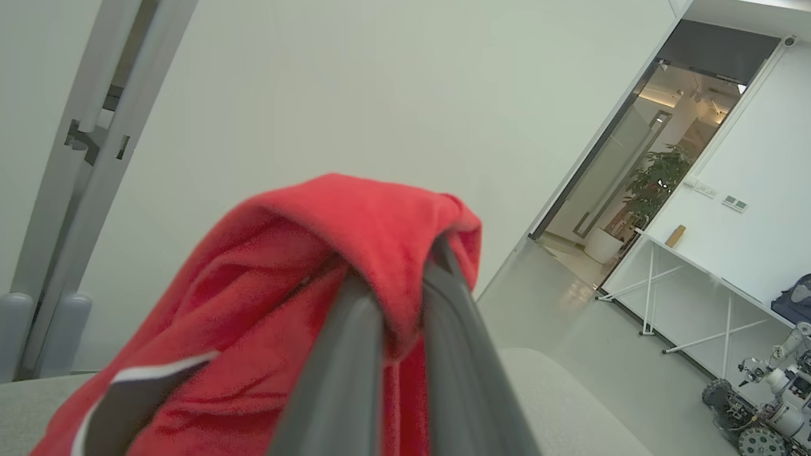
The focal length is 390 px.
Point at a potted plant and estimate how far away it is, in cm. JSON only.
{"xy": [656, 178], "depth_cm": 387.0}
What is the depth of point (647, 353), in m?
2.942
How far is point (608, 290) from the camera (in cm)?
362.9
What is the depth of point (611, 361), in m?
2.555
